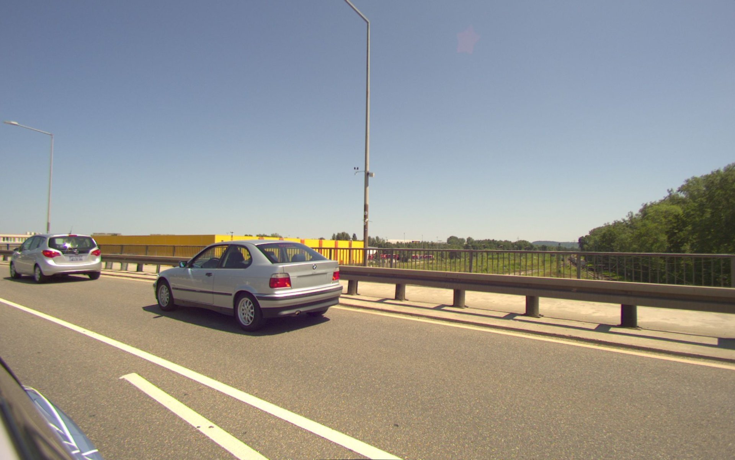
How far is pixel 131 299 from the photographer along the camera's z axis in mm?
9055

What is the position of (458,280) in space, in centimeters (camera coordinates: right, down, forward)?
(176, 91, 696)

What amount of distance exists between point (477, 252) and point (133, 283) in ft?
34.9

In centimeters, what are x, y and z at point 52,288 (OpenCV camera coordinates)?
(-910, 171, 1125)

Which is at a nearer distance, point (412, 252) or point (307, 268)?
point (307, 268)

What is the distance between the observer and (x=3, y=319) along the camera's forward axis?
22.5 ft

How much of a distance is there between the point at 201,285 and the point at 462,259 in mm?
6529

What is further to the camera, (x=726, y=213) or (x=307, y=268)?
(x=726, y=213)

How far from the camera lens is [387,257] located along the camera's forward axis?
11504mm

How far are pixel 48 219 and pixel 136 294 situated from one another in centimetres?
2315

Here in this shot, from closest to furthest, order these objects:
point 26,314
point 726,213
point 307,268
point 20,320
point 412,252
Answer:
point 307,268
point 20,320
point 26,314
point 412,252
point 726,213

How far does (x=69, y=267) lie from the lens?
11839 millimetres

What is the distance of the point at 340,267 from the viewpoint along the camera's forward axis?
565 cm

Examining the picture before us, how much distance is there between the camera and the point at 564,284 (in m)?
5.87

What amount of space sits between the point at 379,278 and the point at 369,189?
5.24 m

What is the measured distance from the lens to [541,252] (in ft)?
28.6

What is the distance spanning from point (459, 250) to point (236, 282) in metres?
6.08

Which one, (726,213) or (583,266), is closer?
(583,266)

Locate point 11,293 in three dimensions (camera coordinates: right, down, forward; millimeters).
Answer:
(-9367, 1688, 10216)

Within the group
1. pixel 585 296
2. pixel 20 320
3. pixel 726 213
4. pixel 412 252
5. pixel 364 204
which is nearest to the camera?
pixel 585 296

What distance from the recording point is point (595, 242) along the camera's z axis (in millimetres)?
53194

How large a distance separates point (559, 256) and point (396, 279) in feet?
12.5

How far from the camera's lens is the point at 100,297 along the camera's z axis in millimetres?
9323
